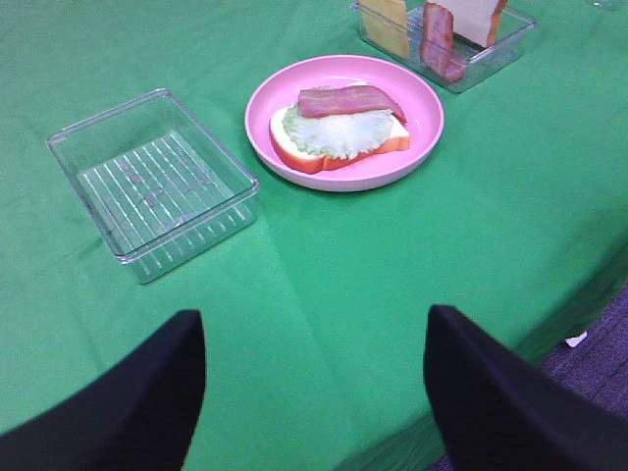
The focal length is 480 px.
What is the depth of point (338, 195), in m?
0.481
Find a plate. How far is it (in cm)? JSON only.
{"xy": [335, 71], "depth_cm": 58.6}
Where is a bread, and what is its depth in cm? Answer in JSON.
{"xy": [299, 161], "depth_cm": 48.9}
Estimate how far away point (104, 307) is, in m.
0.409
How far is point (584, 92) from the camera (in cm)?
57.2
